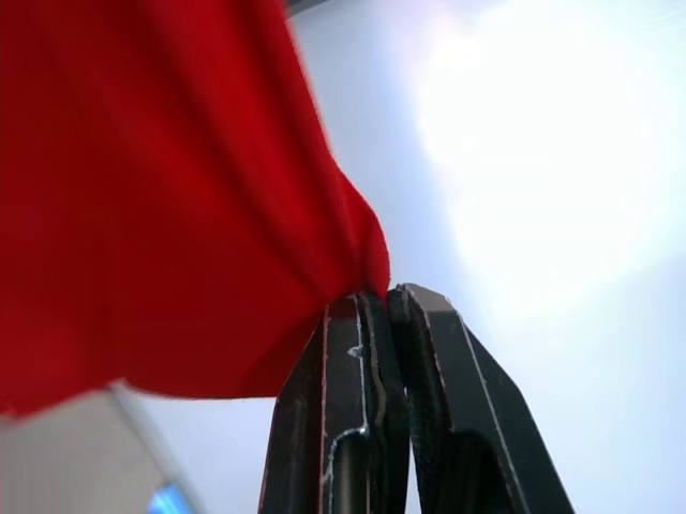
What's the camera depth reading for the spot at pixel column 309, row 121? Answer: 0.083m
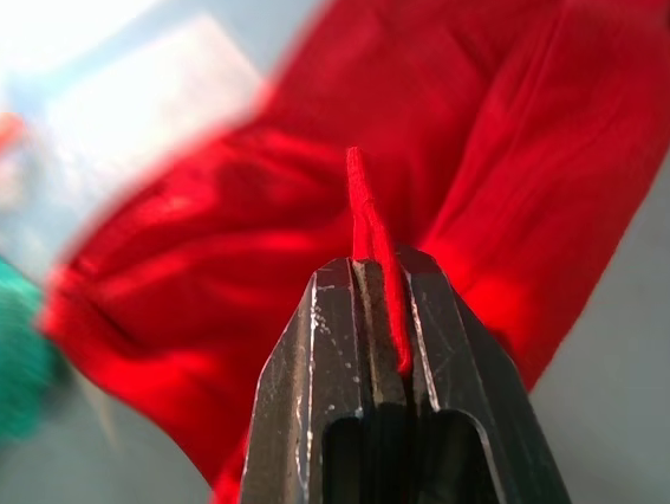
What's the camera depth reading for the spot at pixel column 450, row 32? Answer: 0.186m
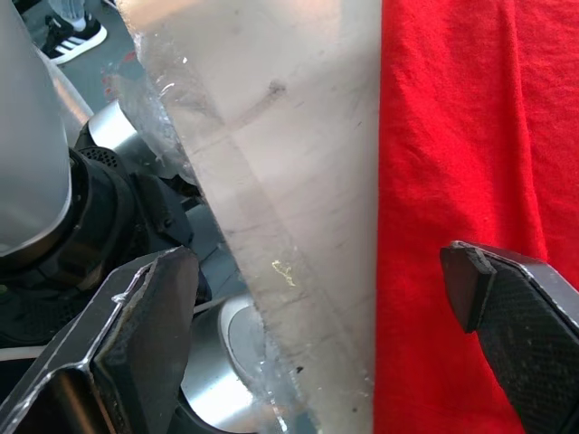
What's the camera depth reading for the spot at pixel column 524, row 250? Answer: 0.110m
